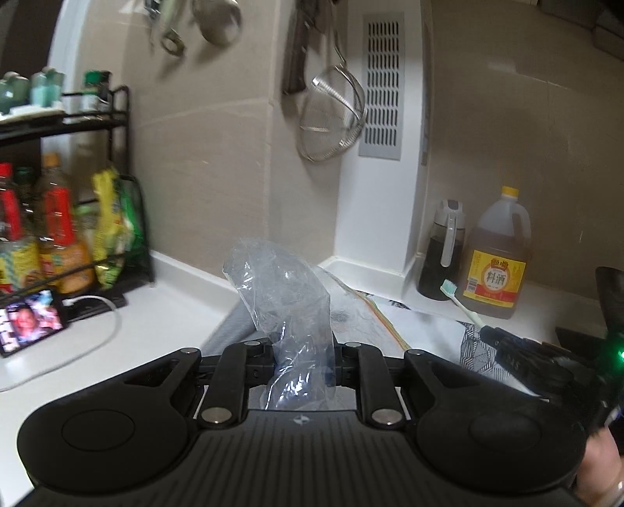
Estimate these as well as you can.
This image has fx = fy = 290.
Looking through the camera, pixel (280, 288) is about 156 mm away.
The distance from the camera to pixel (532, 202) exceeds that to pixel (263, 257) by 298 mm.
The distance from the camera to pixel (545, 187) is 446 mm.
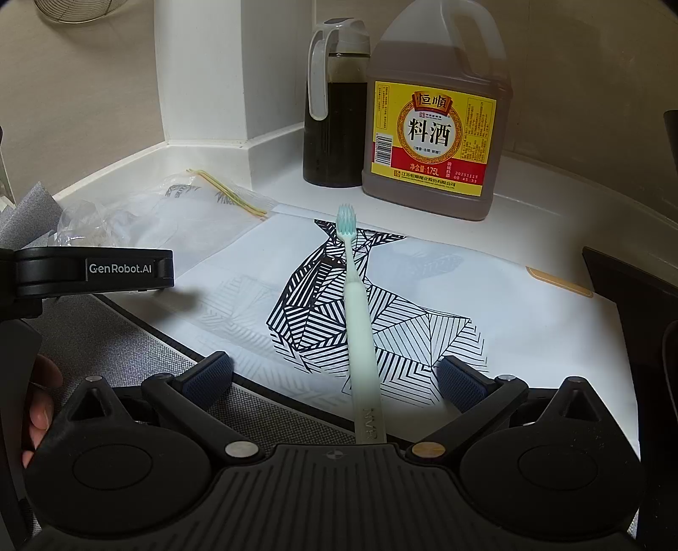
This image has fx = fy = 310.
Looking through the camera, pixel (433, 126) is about 254 mm away.
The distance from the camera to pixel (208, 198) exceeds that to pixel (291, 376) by 152 mm.
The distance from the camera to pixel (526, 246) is 267 mm.
